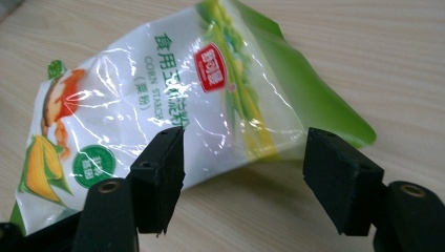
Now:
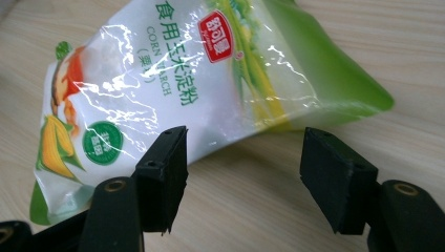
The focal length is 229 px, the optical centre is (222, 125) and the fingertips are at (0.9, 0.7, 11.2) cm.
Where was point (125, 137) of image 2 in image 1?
[118, 161]
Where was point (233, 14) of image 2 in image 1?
[227, 47]
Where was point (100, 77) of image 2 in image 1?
[95, 101]
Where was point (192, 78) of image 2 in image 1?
[184, 104]
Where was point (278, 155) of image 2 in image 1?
[268, 184]
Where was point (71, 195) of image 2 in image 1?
[53, 219]
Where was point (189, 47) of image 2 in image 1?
[184, 76]
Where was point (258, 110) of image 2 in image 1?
[249, 141]
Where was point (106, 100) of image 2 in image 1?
[100, 124]
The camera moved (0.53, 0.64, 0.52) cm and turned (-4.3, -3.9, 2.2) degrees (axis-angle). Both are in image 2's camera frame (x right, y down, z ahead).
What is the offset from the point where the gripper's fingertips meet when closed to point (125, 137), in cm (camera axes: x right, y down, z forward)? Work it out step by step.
Same point in image 1: (118, 161)
Lens distortion: small
Corrected for the turn = (118, 161) rotated by (4.3, 3.9, -2.2) degrees = (138, 146)
Disparity in x = 138 - 125 = 13 px
Pixels from centre = 138 - 222 = -84 px
Depth = (focal length * move right - pixels from centre * move ahead) / disparity = (229 * 0.53 - (-84) * 0.52) / 13 = (121.37 - (-43.68)) / 13 = 165.05 / 13 = 12.7 cm
Right of the camera = (x - centre x) * depth / focal length = (125 - 222) * 12.7 / 229 = -5.4 cm
Down from the camera = (y - centre y) * depth / focal length = (137 - 125) * 12.7 / 229 = 0.7 cm
Offset = (right, down, depth) - fingertips = (-5.4, 0.7, 12.7) - (0.9, 0.7, 11.2) = (-6.3, 0.0, 1.5) cm
Would the fingertips close on that exact spot? no
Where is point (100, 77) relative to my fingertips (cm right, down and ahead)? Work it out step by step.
Same point in image 1: (95, 101)
Lens distortion: small
Corrected for the turn = (95, 101) rotated by (4.3, 3.9, -2.2) degrees = (112, 89)
Disparity in x = 112 - 100 = 12 px
Pixels from centre = 112 - 222 = -110 px
Depth = (focal length * move right - pixels from centre * move ahead) / disparity = (229 * 0.53 - (-110) * 0.52) / 12 = (121.37 - (-57.2)) / 12 = 178.57 / 12 = 14.9 cm
Right of the camera: about -8.1 cm
Down from the camera: about -3.2 cm
Offset = (right, down, depth) - fingertips = (-8.1, -3.2, 14.9) - (0.9, 0.7, 11.2) = (-9.0, -3.9, 3.7) cm
Would the fingertips close on that exact spot? no
